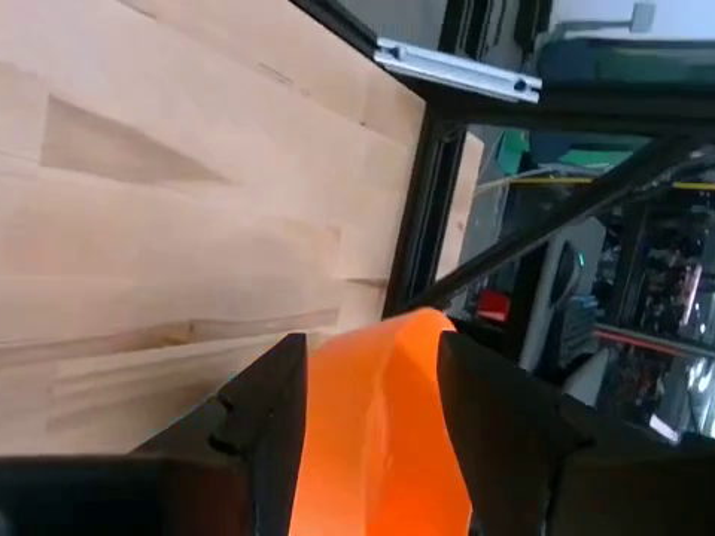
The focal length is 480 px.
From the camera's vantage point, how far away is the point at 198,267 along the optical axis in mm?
298

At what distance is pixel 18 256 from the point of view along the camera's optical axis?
208 mm

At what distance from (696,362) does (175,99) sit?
3.328 meters

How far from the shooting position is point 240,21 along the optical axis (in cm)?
28.7

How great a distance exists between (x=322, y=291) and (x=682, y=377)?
314.0 cm

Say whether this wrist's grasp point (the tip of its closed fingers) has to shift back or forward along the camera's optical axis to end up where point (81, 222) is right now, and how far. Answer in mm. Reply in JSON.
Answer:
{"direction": "forward", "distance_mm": 119}

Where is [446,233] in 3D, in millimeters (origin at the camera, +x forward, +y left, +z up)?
(600, -108, 43)

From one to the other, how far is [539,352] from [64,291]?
0.898 metres

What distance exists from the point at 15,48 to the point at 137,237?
4.02 inches

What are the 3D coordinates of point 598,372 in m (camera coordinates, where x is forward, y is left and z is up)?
(1.242, -0.605, -0.266)

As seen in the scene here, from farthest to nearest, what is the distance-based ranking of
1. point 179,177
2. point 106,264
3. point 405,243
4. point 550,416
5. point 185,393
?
point 405,243, point 185,393, point 179,177, point 106,264, point 550,416

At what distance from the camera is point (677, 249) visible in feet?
9.980

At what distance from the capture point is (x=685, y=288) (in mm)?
3002

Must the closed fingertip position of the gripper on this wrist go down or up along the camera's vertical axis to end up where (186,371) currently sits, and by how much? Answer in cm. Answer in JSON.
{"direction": "down", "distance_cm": 4.8}

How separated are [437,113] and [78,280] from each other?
15.42 inches

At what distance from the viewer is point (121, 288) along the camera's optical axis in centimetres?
25.5

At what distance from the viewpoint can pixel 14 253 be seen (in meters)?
0.206

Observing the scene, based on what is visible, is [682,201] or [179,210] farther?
[682,201]

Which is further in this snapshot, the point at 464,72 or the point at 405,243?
the point at 405,243

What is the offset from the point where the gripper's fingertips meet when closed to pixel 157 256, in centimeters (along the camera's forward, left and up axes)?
(16.1, 12.0, 2.6)

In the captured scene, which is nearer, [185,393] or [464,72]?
[185,393]

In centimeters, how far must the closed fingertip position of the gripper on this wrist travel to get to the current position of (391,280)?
41.7

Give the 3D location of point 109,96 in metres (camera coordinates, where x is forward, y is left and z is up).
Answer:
(0.229, 0.122, 0.084)

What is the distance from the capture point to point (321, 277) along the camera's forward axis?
0.414 meters

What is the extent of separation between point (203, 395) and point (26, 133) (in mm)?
194

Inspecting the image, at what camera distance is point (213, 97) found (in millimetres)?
281

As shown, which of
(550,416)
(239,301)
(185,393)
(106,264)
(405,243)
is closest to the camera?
(550,416)
